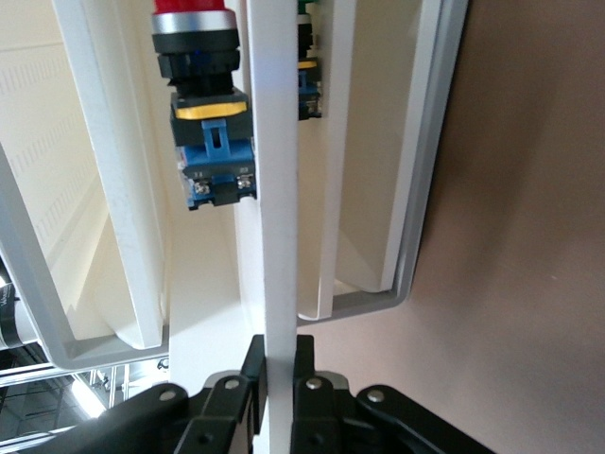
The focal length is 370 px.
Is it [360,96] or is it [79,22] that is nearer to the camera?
[79,22]

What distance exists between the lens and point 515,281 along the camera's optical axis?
0.215 m

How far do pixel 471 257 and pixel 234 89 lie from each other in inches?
7.49

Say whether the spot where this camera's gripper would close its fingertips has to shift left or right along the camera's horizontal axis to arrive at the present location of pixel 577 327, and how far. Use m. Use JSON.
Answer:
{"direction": "right", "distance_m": 0.145}

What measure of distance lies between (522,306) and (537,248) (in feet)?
0.122

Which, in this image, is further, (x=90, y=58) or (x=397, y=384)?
(x=397, y=384)

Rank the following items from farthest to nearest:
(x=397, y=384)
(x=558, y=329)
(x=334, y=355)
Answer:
(x=334, y=355) > (x=397, y=384) > (x=558, y=329)

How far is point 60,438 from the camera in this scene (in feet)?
0.304

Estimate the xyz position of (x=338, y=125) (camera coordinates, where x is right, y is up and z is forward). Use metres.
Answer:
(0.021, 0.065, 0.225)

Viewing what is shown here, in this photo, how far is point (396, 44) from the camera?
0.860 feet

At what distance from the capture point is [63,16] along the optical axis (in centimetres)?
16.4

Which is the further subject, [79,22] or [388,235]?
[388,235]

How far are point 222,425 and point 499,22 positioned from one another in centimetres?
24.4

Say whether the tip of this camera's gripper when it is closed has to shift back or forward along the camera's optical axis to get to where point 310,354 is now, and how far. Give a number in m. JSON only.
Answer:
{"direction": "back", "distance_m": 0.022}

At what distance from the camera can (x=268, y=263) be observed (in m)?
0.119

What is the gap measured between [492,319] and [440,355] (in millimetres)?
74

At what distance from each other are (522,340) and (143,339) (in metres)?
0.253

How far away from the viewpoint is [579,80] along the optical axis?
0.553 feet

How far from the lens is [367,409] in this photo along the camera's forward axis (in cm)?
10.5

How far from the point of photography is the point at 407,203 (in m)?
0.293

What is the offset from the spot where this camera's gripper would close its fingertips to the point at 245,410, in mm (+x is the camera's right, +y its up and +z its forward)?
(-7, 10, -58)

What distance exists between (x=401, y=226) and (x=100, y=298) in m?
0.262

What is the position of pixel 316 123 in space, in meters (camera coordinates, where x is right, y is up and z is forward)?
(0.008, 0.078, 0.266)

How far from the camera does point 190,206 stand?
16.6 cm

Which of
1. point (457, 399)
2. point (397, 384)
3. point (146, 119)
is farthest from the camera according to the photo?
point (397, 384)

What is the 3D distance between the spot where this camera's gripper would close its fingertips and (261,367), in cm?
3.3

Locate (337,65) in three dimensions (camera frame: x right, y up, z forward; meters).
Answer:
(0.019, 0.095, 0.210)
